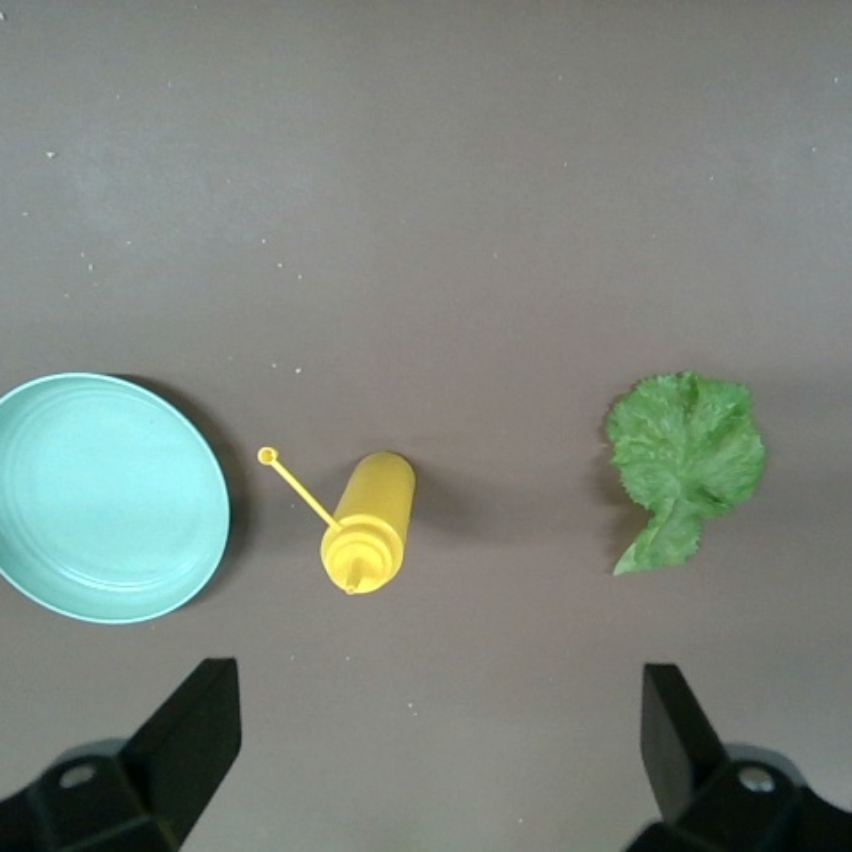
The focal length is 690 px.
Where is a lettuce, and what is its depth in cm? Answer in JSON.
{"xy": [684, 462], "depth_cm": 51.5}
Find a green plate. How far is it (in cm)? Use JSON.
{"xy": [94, 496], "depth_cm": 53.1}
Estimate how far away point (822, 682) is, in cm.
57.4
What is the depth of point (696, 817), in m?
0.095
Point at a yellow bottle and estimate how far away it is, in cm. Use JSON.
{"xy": [368, 519], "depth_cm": 39.7}
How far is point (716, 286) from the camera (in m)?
0.497
